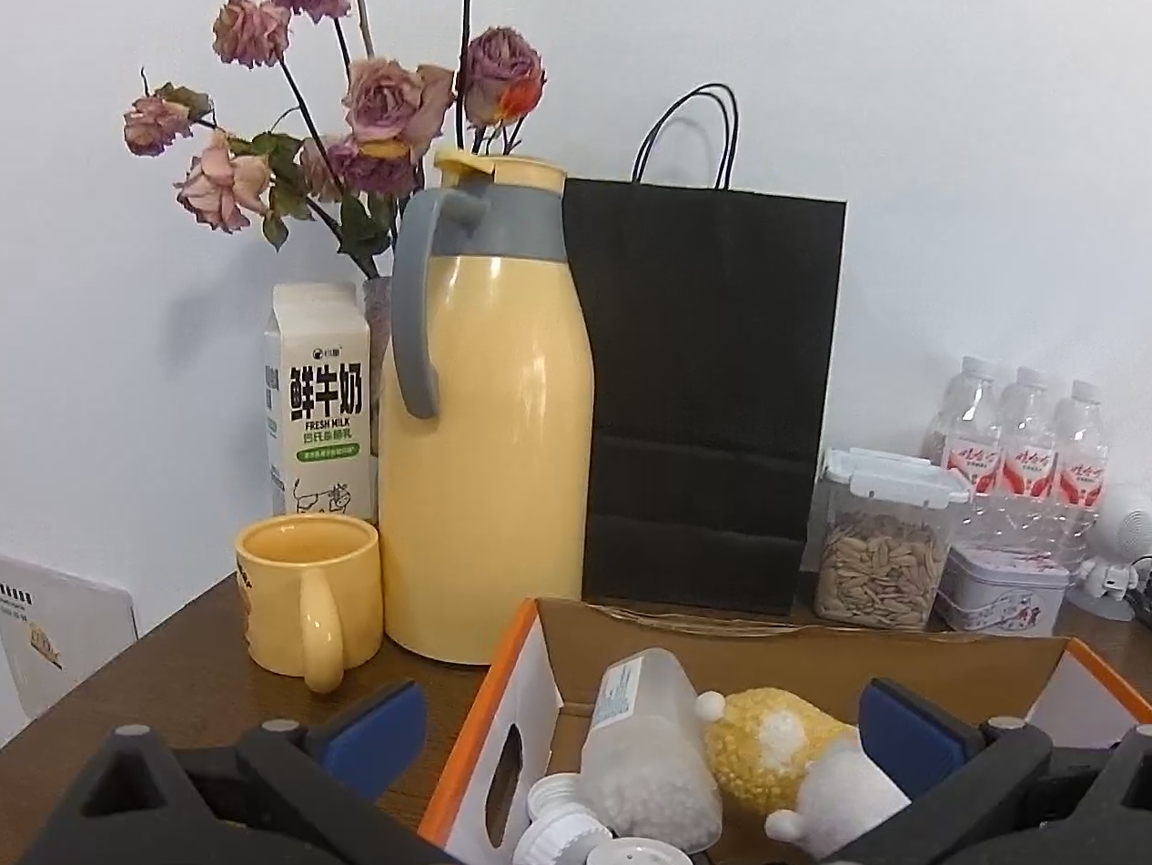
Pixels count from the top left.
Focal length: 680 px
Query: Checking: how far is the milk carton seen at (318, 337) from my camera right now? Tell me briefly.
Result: The distance from the camera to the milk carton seen at (318, 337) is 446 mm.
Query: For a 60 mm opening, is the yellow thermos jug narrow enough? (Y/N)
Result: N
